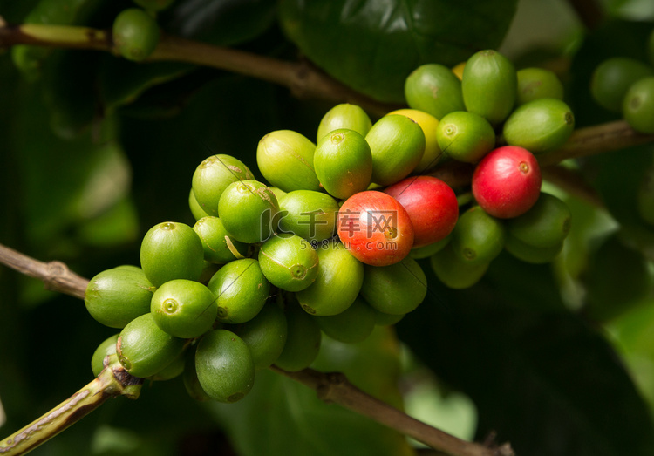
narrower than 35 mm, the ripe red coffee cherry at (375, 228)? yes
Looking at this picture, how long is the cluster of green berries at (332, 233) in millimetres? Around 99 mm long.
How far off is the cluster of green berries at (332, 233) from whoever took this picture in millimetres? Looks like 149 mm.
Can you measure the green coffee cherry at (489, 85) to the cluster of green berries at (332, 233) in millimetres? Somewhere around 45 mm.
